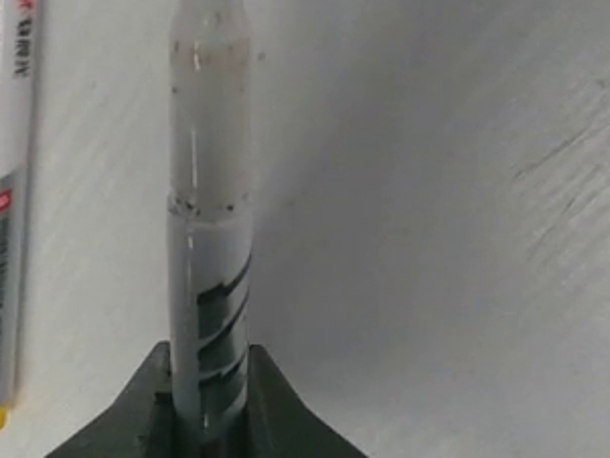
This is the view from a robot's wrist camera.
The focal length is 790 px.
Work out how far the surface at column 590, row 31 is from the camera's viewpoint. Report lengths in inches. 4.9 in.
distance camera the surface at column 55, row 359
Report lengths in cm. 15.8 cm.
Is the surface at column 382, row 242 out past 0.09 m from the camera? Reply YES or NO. YES.
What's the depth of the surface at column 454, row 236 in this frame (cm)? 13.7 cm.
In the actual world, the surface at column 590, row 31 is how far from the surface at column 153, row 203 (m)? 0.077 m.
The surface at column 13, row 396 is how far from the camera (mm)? 160 mm.
